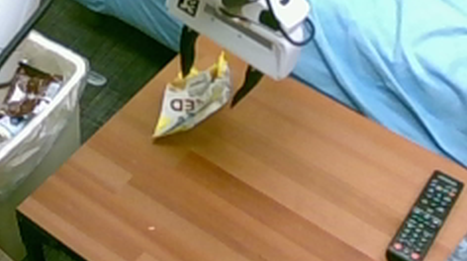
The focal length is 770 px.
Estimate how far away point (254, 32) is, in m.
1.02
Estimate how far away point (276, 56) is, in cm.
100.8
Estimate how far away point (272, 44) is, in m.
1.01
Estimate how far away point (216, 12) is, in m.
1.04
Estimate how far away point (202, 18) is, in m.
1.06
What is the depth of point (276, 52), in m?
1.00
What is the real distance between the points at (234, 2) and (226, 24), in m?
0.16
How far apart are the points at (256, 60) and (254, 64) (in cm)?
0.9
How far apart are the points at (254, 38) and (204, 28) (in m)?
0.08
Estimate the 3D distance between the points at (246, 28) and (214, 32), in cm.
5.2
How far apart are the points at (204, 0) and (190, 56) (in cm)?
10.4
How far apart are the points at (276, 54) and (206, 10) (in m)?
0.12
